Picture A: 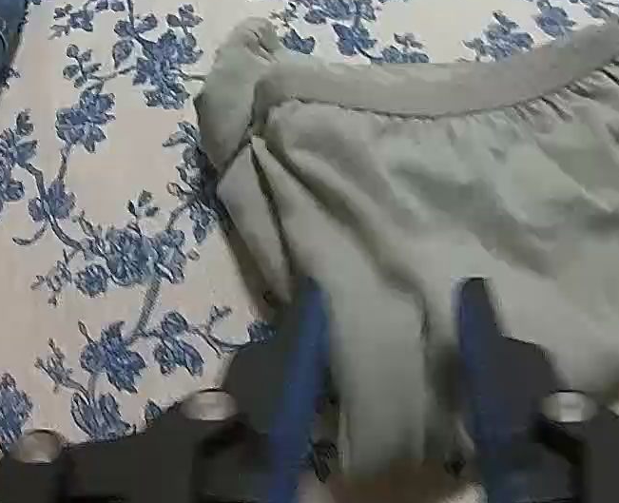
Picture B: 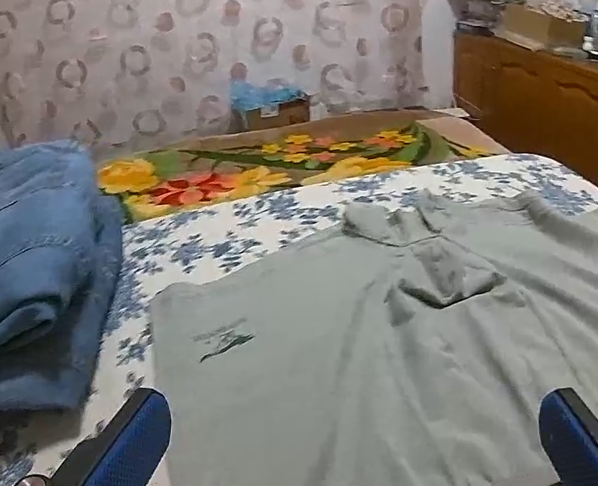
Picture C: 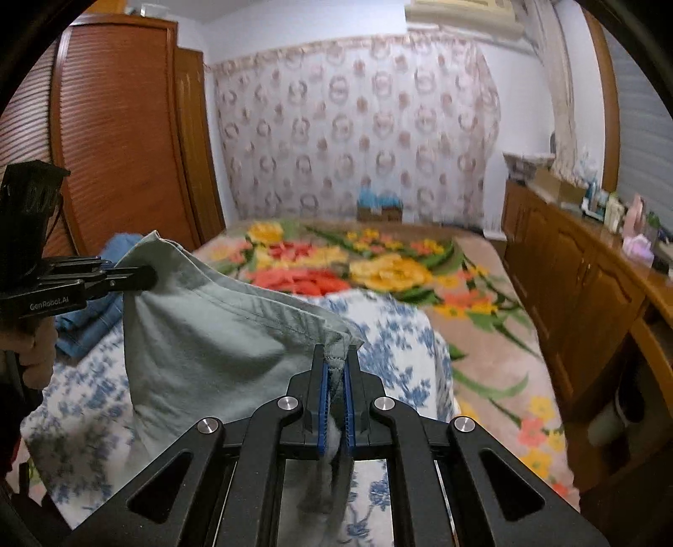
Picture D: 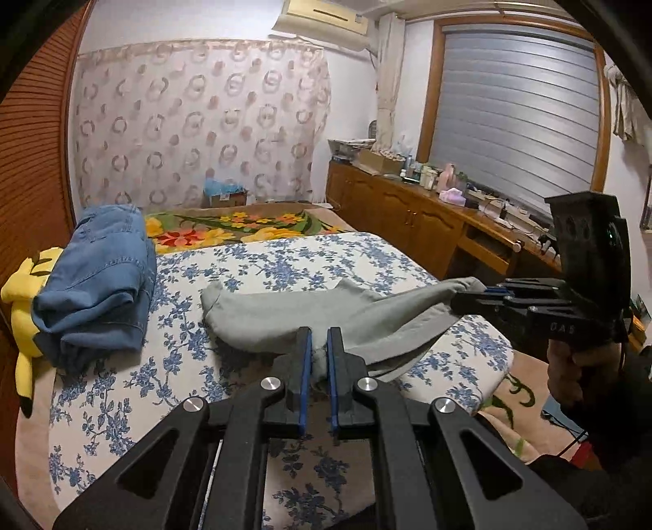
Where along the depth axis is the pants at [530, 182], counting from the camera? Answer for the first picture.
159 millimetres

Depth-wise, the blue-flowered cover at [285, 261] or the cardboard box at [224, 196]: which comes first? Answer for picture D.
the blue-flowered cover

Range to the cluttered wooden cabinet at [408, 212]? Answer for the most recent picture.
1348 millimetres

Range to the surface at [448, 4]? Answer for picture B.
1682 millimetres

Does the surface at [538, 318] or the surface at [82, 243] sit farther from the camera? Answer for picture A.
the surface at [82, 243]

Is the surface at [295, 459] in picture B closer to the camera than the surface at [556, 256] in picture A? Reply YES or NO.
NO

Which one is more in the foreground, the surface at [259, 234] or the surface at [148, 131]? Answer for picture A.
the surface at [259, 234]

